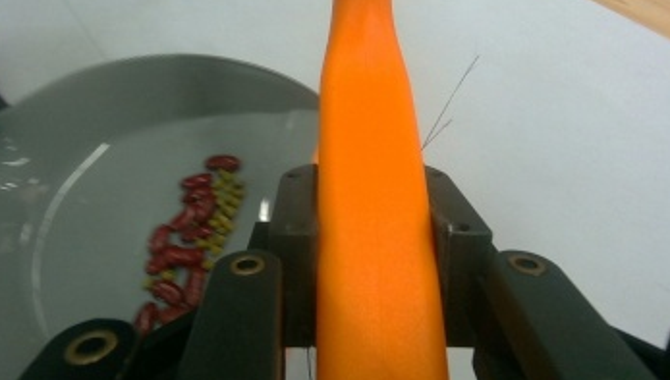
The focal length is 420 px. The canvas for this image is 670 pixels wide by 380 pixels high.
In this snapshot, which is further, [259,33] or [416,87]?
[259,33]

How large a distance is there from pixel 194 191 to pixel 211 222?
0.020 meters

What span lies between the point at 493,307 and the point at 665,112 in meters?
0.241

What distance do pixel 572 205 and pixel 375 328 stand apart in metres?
0.174

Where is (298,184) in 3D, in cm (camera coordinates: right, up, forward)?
(-0.9, 0.1, 9.7)

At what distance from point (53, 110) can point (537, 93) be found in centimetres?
26.9

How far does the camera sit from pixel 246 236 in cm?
19.8

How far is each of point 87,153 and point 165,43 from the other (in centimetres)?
9.5

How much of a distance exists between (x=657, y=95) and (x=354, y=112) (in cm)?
24.0

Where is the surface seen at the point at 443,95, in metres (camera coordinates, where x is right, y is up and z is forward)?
(0.063, 0.056, 0.247)

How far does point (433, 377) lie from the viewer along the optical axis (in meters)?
0.070

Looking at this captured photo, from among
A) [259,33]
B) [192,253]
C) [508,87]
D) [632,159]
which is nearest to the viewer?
[192,253]

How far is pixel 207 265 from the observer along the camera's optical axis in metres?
0.190

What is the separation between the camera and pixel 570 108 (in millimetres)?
241

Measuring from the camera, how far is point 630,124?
235mm

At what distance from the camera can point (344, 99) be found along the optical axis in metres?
0.101

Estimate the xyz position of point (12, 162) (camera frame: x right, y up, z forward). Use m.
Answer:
(-0.173, 0.015, 0.219)

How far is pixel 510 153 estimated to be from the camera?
0.224m

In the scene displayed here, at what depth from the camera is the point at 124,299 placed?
18.1 cm

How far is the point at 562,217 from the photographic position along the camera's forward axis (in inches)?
8.02

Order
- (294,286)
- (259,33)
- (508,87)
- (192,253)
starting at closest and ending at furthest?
(294,286) < (192,253) < (508,87) < (259,33)

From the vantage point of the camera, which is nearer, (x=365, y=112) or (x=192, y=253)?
(x=365, y=112)

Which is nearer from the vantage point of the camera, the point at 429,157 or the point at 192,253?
the point at 192,253
